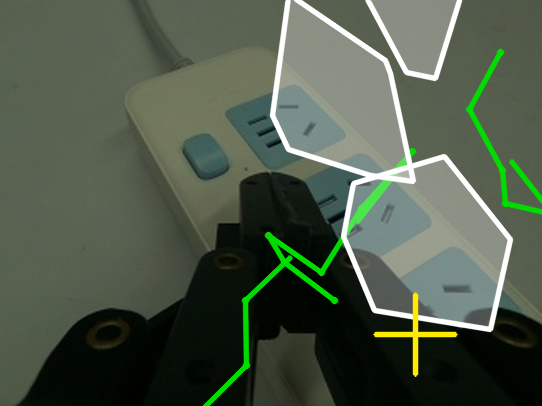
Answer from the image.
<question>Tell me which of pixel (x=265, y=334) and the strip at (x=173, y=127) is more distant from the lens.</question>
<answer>The strip at (x=173, y=127).</answer>
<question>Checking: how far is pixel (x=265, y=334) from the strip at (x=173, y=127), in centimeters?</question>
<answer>8.5 cm.</answer>
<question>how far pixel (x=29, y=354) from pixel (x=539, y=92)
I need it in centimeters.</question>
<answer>26.0 cm.</answer>
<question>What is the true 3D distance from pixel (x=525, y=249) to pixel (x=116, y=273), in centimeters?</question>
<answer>15.6 cm.</answer>
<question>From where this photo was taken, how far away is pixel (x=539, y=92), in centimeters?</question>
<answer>20.3 cm.</answer>
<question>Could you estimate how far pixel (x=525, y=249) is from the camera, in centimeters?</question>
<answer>14.9 cm.</answer>
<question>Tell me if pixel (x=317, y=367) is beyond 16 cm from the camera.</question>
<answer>No.</answer>
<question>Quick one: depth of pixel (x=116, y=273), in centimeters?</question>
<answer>13.1 cm.</answer>
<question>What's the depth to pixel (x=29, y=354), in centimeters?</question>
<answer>11.4 cm.</answer>
